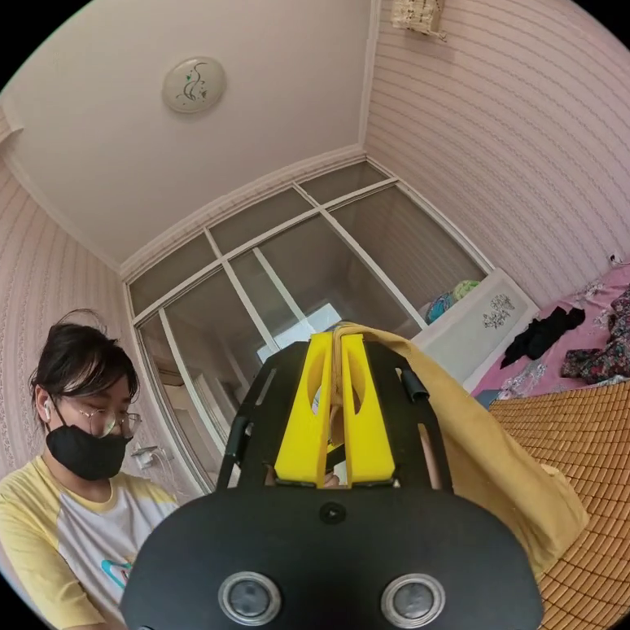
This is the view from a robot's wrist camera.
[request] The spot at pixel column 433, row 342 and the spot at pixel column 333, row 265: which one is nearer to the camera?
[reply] the spot at pixel column 433, row 342
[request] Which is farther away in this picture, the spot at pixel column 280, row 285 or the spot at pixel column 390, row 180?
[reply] the spot at pixel column 390, row 180
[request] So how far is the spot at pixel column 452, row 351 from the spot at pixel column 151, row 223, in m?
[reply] 2.3m
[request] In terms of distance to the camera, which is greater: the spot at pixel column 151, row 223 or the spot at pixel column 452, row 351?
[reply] the spot at pixel column 151, row 223
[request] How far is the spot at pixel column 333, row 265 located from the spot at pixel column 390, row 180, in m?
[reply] 1.1m
